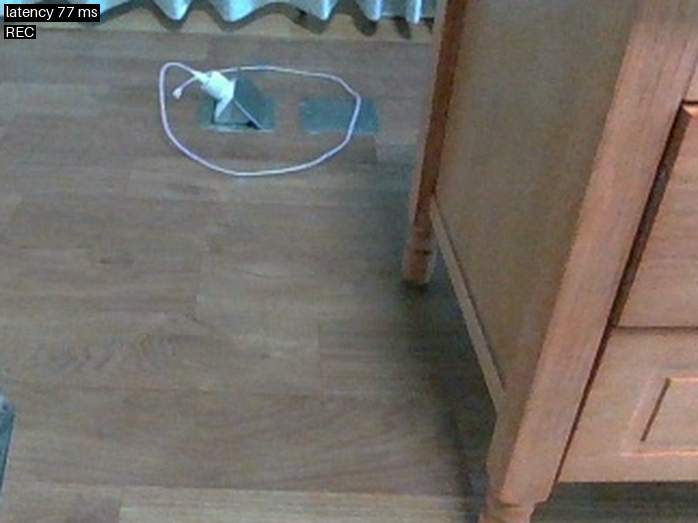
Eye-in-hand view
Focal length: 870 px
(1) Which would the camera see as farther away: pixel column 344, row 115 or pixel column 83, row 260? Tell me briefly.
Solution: Pixel column 344, row 115 lies farther out.
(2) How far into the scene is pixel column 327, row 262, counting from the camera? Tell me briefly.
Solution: Its depth is about 1.04m.
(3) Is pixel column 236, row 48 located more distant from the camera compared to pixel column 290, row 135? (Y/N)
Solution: Y
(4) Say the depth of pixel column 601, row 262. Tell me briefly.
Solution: Pixel column 601, row 262 sits about 0.51m away.
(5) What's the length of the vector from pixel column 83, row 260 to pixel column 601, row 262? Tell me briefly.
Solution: That's roughly 0.67m.
